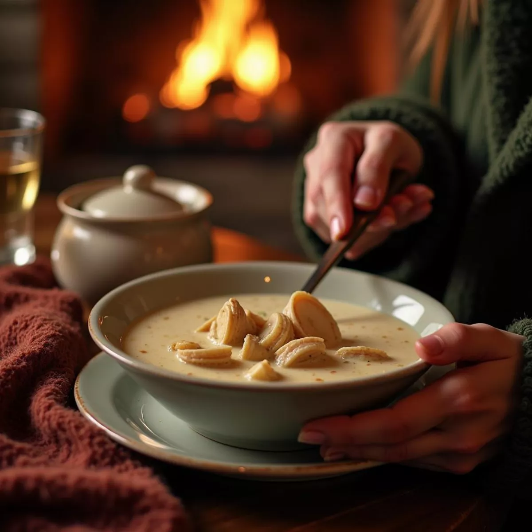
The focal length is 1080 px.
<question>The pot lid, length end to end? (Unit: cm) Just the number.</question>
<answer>6.8</answer>
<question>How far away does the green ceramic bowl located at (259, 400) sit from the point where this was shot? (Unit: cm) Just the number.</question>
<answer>52.3</answer>
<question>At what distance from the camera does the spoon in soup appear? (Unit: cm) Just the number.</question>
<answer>68.9</answer>
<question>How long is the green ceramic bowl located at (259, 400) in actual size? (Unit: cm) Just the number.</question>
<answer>18.3</answer>
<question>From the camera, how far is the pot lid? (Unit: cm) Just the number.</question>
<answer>74.9</answer>
